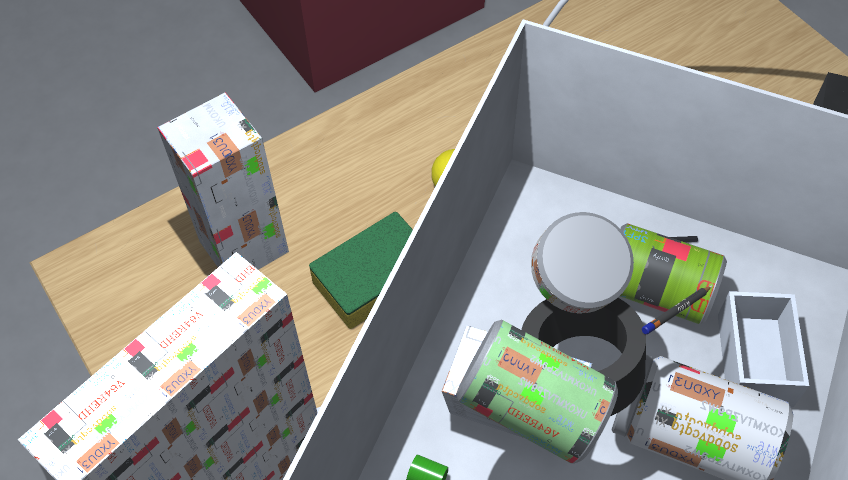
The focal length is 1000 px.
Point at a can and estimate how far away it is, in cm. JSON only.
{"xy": [672, 273], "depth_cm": 99.0}
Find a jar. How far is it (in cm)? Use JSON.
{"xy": [707, 422], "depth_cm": 89.1}
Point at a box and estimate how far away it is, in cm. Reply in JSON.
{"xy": [226, 182], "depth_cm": 94.3}
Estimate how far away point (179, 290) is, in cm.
107.1
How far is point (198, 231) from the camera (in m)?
1.07
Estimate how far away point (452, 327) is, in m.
1.04
